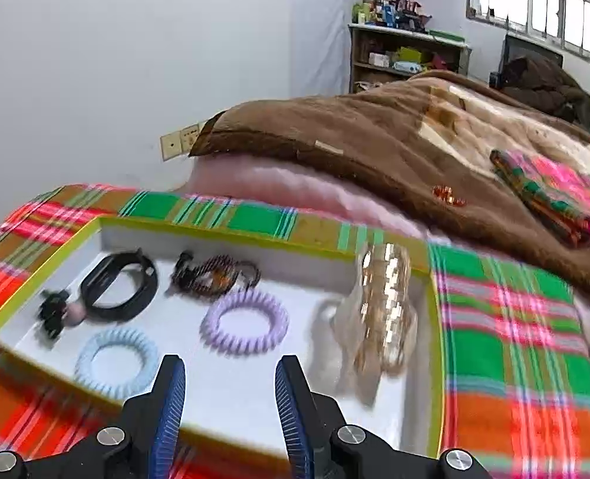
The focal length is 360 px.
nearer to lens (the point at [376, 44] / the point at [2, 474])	the point at [2, 474]
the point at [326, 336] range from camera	231 mm
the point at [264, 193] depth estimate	472 mm
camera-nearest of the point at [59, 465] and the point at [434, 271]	the point at [59, 465]
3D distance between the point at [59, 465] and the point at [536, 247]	501 mm
